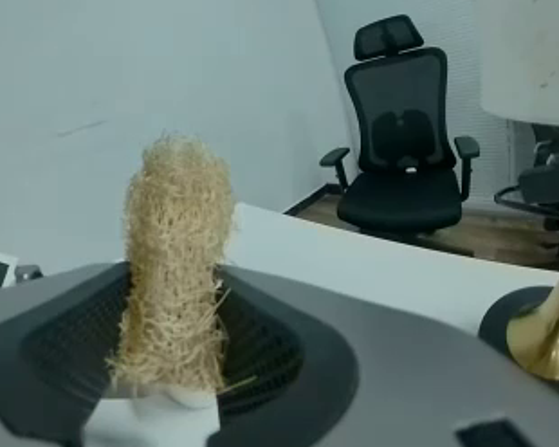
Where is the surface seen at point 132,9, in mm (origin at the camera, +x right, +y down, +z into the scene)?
(-734, -1156, 1027)

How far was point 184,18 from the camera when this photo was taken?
1262mm

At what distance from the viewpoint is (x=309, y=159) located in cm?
225.0

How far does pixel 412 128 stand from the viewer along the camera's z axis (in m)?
1.364

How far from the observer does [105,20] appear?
94.3 centimetres

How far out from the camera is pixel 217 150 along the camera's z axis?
1628 millimetres

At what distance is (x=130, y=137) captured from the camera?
1.224 meters

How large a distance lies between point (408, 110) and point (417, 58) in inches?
10.15

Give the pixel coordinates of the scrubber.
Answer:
(179, 255)

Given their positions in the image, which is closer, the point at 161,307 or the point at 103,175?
the point at 161,307

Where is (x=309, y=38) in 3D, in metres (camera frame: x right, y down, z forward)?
(0.329, -1.384, 1.888)

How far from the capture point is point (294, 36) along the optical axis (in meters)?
1.921

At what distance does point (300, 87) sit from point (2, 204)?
2155 millimetres

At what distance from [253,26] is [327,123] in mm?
979

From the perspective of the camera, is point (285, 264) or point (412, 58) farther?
point (412, 58)

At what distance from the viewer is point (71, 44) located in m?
0.862

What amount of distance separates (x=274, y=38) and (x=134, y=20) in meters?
1.098
